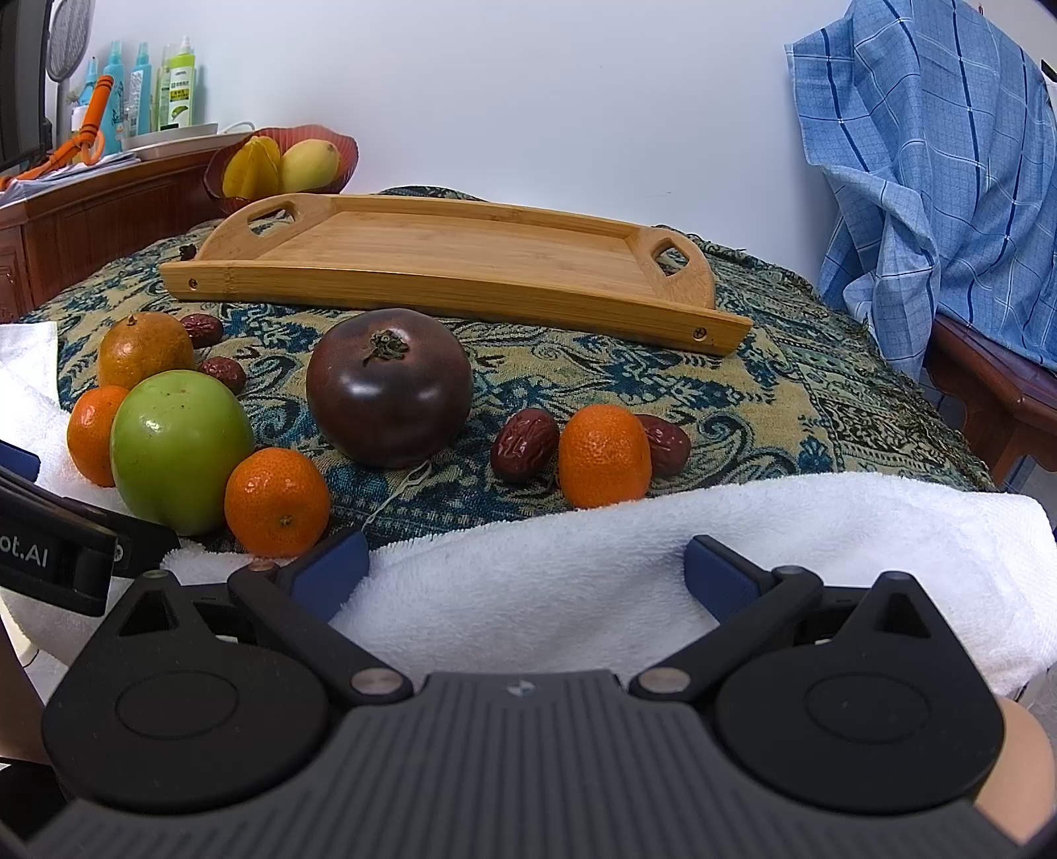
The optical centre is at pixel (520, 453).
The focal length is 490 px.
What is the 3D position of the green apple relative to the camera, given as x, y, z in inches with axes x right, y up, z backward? (-4.4, -0.2, -5.3)
